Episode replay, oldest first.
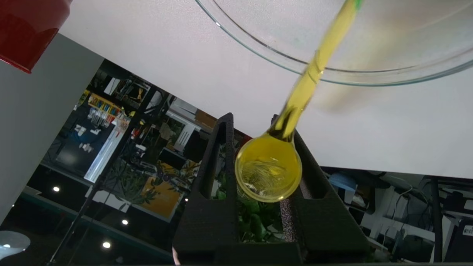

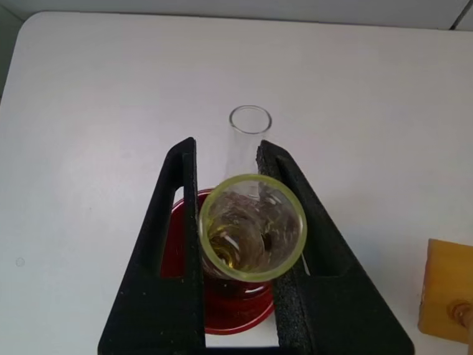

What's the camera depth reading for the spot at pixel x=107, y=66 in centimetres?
It's about 37.0 centimetres away.

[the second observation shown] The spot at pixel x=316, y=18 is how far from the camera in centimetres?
Approximately 33.4 centimetres.

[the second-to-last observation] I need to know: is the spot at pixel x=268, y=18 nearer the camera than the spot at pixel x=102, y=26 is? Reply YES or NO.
YES.

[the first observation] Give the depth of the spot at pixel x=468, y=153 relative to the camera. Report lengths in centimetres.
It's 17.5 centimetres away.

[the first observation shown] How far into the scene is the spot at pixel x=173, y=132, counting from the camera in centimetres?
Approximately 300.0 centimetres.

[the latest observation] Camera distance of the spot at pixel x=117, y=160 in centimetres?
35.3 centimetres.

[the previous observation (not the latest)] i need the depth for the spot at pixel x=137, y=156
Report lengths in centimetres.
Approximately 261.6 centimetres.

